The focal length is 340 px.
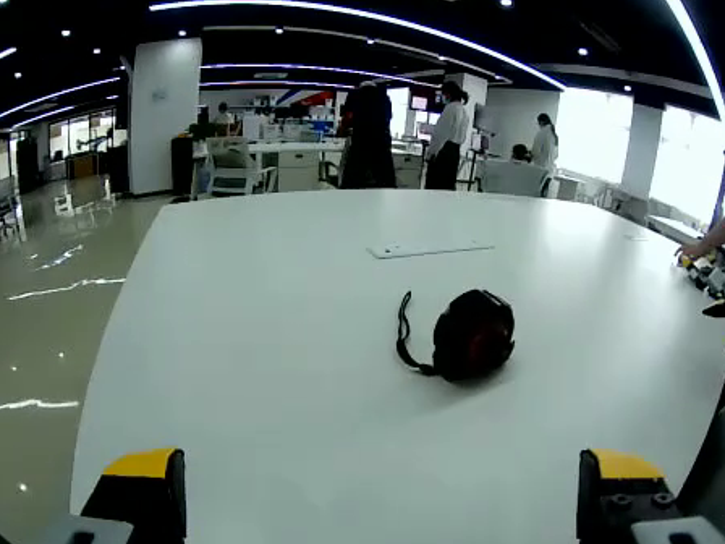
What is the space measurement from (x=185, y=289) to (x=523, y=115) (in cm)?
746.2

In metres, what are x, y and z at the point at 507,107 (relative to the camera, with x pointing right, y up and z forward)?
(3.075, 3.702, 6.444)

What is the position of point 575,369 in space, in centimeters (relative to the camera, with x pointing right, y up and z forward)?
(25.4, -11.5, 34.0)

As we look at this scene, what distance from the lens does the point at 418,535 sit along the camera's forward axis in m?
0.18

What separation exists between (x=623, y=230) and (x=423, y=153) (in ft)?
8.95

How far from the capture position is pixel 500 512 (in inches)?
7.38

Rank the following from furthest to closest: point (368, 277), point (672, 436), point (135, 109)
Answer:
point (135, 109)
point (368, 277)
point (672, 436)

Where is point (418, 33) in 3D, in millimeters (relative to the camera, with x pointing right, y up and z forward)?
(822, 4092, 4738)

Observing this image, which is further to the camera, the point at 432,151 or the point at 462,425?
the point at 432,151

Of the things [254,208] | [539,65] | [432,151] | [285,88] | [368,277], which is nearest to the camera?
[368,277]

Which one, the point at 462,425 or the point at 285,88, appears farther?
the point at 285,88

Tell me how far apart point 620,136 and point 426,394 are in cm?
628.1

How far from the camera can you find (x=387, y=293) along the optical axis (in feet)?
1.62

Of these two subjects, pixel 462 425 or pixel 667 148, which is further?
pixel 667 148

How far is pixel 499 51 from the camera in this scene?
4395 millimetres

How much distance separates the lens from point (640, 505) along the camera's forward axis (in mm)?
50

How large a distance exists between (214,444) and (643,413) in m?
0.44

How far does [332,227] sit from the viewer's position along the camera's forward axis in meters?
0.78

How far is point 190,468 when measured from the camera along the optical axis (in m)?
0.21

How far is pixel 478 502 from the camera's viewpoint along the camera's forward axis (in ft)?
0.65

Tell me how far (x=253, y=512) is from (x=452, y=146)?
3564mm

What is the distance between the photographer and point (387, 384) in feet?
1.05

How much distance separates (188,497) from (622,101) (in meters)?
6.67
